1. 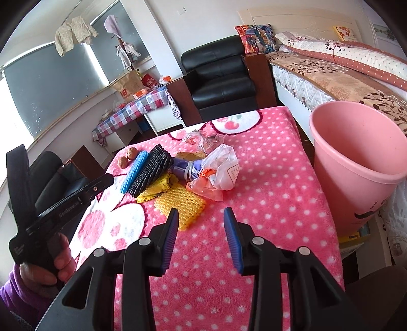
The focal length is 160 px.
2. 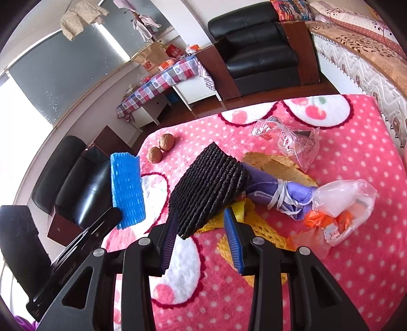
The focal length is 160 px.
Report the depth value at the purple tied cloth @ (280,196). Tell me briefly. The purple tied cloth @ (280,196) sits about 13.3 cm away.
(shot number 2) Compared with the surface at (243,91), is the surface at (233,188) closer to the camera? yes
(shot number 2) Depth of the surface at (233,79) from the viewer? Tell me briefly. Somewhere near 108.4 cm.
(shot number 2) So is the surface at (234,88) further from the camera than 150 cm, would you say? no
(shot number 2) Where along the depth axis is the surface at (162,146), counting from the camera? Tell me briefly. Maybe 31.5 cm.
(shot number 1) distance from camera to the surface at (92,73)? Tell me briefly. Approximately 162.3 cm.
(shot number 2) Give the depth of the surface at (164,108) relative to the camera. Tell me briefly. It's roughly 206.1 cm from the lens.
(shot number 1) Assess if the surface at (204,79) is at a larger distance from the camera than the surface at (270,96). yes
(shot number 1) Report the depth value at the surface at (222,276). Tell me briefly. That's 13.9 cm.
